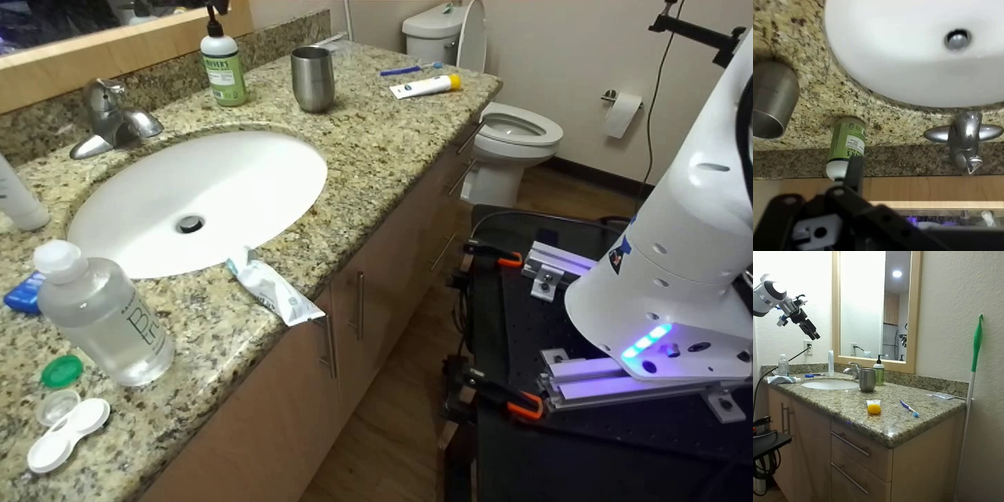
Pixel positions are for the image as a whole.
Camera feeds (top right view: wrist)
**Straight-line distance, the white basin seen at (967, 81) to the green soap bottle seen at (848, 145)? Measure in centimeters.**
Approx. 25.0 cm

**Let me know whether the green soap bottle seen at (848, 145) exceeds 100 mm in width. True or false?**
False

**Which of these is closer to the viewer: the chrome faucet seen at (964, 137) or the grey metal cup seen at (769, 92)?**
The grey metal cup

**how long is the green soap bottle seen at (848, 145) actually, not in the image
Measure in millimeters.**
Approx. 126 mm

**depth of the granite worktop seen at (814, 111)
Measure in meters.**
Approx. 0.562 m

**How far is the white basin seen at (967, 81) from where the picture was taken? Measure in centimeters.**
Approx. 49.1 cm

